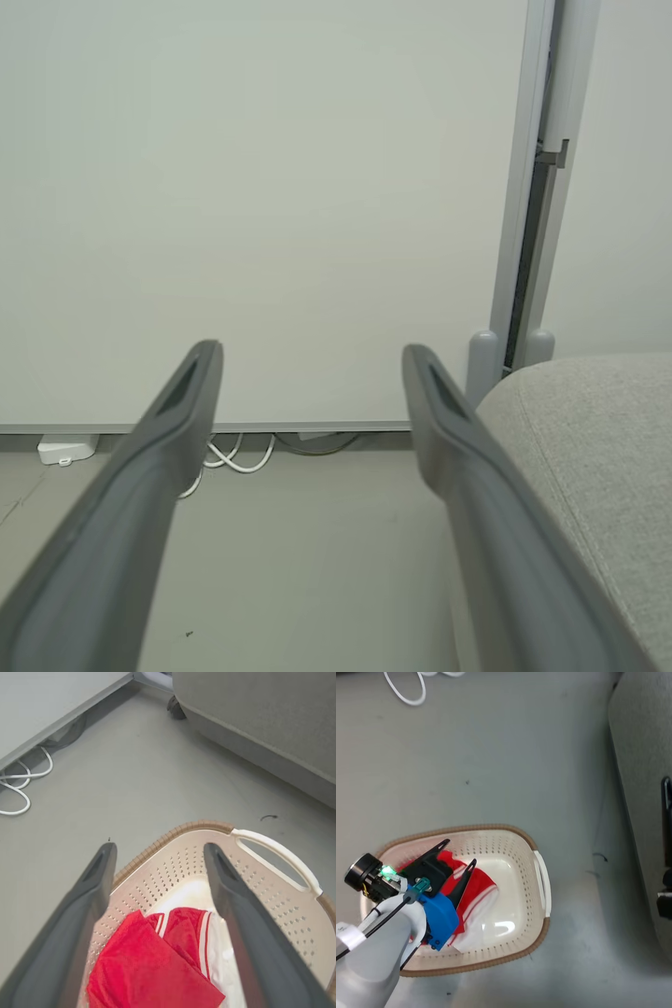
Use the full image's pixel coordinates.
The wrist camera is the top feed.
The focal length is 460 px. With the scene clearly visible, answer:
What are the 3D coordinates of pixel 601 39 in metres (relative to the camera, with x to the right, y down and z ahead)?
(0.294, -0.329, 0.503)

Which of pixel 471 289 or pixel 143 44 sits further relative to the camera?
pixel 471 289

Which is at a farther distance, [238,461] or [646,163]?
[238,461]

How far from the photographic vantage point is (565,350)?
27.06 inches

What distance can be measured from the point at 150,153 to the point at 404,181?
320mm

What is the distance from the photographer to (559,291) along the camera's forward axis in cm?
64.4

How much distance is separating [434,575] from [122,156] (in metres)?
0.669

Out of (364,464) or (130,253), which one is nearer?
(130,253)

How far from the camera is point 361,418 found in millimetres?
746

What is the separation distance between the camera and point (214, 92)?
532mm

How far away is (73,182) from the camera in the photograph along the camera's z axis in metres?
0.580

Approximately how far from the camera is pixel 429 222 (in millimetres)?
601

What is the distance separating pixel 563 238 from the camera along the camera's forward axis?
1.999 feet

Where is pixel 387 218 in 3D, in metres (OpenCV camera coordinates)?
(0.065, -0.152, 0.599)

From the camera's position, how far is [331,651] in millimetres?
514

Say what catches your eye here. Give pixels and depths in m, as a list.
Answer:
- pale partition panel (143, 186): 0.582 m
- seat (656, 467): 0.271 m

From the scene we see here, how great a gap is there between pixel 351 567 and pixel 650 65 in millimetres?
704

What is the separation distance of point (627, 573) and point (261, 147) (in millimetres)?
538
